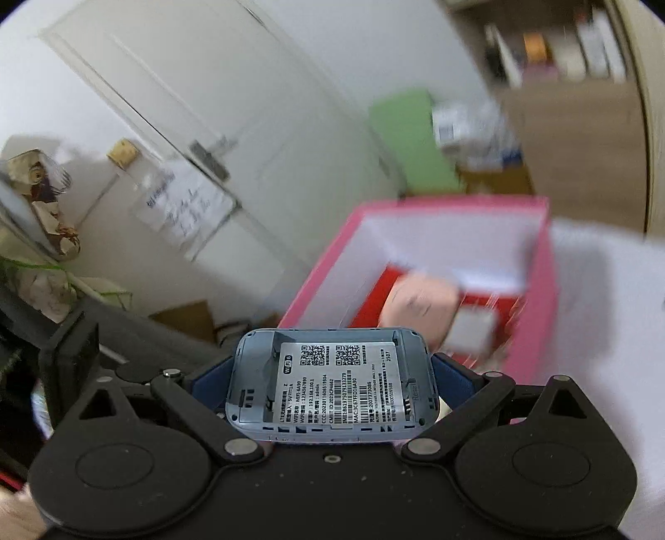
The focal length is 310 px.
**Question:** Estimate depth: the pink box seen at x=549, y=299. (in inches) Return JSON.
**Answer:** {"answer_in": 6}

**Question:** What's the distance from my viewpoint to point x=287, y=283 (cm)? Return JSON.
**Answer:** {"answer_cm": 137}

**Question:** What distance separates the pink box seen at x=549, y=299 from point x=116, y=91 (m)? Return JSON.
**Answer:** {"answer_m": 1.33}

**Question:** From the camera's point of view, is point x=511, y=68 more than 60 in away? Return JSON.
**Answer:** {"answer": false}

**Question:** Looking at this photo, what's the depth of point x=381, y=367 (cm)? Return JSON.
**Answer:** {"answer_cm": 11}

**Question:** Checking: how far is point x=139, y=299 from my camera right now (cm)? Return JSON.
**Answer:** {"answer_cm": 100}

